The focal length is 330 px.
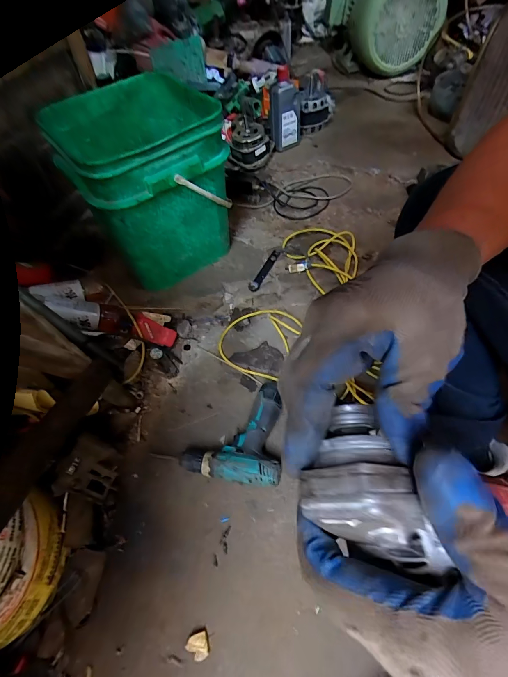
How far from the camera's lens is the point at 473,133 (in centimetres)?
83.0

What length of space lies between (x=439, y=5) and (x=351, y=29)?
0.661 feet

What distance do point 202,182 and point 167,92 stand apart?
0.157 metres

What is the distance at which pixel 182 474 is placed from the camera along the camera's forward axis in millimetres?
615

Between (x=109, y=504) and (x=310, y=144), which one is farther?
(x=310, y=144)

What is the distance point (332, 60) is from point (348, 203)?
413 mm

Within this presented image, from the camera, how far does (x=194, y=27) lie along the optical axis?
2.175 feet

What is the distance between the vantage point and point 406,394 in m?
0.165

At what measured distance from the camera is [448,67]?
868 millimetres

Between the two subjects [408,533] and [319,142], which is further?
[319,142]

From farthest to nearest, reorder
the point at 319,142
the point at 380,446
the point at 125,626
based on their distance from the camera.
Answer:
1. the point at 319,142
2. the point at 125,626
3. the point at 380,446

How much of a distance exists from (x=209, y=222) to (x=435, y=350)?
63.1 cm

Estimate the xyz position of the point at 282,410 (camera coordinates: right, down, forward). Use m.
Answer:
(0.058, 0.148, 0.668)

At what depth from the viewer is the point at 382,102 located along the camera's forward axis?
0.969 meters

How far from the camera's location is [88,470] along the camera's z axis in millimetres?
558

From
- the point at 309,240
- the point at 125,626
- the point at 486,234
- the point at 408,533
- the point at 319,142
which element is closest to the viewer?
the point at 408,533

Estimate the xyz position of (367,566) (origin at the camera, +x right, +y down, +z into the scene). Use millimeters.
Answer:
(53, 107, 152)

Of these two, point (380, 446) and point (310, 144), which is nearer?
point (380, 446)

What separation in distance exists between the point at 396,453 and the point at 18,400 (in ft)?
1.665

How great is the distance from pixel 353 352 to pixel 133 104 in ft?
2.180

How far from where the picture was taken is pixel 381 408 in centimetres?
16.7

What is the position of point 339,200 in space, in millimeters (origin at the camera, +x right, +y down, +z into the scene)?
(238, -386, 915)

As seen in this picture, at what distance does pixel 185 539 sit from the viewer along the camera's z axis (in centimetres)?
55.3
